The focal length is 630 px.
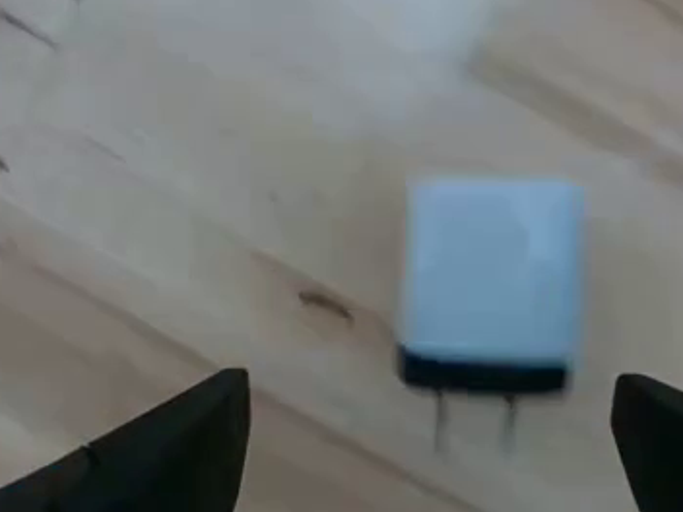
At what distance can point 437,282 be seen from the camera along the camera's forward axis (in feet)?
0.335

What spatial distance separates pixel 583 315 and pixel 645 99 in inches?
1.73

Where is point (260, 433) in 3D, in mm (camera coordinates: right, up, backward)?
(-18, -39, -138)

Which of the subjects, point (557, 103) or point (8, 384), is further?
point (8, 384)

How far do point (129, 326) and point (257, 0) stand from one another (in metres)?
0.073

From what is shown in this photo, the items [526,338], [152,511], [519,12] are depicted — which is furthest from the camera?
[519,12]

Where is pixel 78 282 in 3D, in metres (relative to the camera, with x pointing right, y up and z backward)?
(-0.056, -0.006, -0.138)

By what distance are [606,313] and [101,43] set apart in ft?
0.381

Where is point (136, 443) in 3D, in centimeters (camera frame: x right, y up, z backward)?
(-2.4, -2.3, -7.6)

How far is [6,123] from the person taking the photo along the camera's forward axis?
0.136 meters

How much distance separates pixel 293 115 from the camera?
12.9cm

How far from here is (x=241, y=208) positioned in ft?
0.434

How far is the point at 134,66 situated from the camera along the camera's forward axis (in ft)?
0.430

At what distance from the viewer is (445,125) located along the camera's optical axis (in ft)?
0.412

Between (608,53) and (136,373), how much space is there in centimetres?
11.8

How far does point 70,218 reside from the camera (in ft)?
0.449

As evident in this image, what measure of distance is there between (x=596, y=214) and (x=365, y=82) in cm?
5.3

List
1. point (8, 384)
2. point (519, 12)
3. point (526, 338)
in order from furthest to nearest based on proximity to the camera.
point (8, 384) > point (519, 12) > point (526, 338)

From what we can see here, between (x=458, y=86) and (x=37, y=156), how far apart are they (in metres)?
0.088

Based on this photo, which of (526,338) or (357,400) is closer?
(526,338)

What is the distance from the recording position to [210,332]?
0.448 feet

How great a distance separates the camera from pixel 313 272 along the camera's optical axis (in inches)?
5.21

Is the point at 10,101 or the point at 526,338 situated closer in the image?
the point at 526,338
